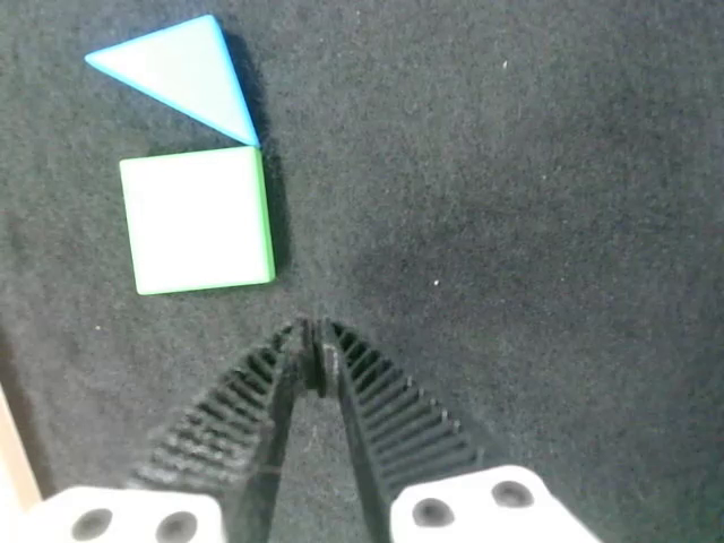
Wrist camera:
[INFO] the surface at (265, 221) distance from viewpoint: 5.2 inches
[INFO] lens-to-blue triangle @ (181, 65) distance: 5.1 inches
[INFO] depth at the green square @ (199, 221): 5.2 inches
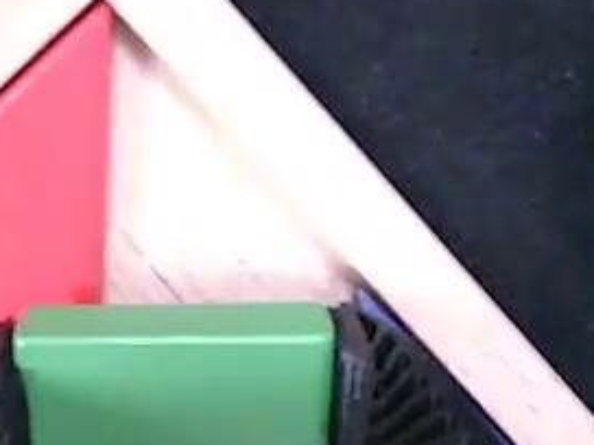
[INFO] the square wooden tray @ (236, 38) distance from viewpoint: 4.9 inches
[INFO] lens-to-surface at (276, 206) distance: 5.3 inches
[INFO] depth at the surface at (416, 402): 4.4 inches
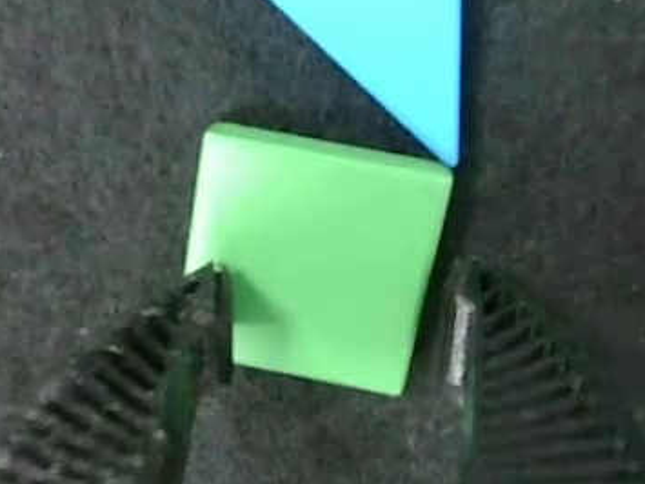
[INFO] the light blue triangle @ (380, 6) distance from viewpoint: 4.3 inches
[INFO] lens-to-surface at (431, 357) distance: 5.3 inches
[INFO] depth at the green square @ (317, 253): 4.7 inches
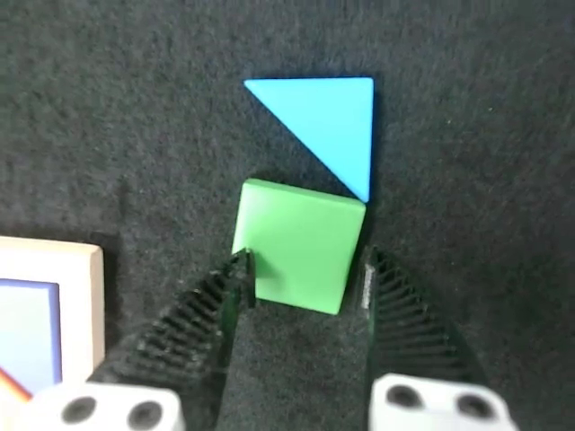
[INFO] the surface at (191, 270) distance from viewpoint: 5.1 inches
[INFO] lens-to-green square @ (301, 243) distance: 4.7 inches
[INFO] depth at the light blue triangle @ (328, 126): 4.4 inches
